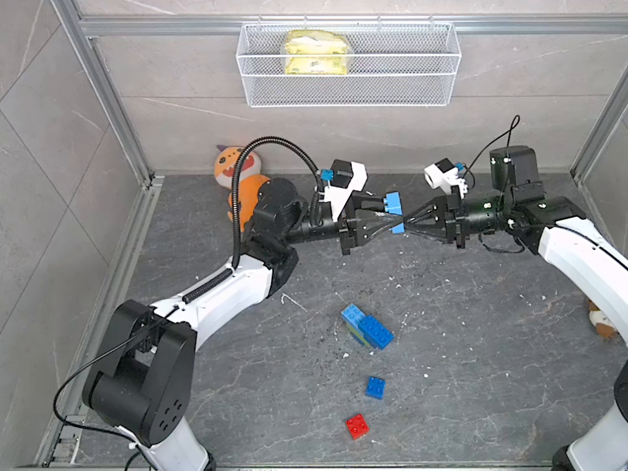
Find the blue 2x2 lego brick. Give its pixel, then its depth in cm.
(375, 388), 85.2 cm
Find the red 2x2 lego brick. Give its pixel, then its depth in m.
(357, 425), 0.812 m
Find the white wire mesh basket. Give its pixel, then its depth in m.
(305, 65), 0.883 m
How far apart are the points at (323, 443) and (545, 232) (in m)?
0.532
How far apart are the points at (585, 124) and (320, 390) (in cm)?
90.7
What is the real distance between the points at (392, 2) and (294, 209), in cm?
52.3
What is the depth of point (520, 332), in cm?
94.5
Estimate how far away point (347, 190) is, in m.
0.655
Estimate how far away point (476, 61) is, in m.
1.017
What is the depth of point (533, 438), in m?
0.814
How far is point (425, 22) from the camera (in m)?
0.917
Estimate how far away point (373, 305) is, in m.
0.985
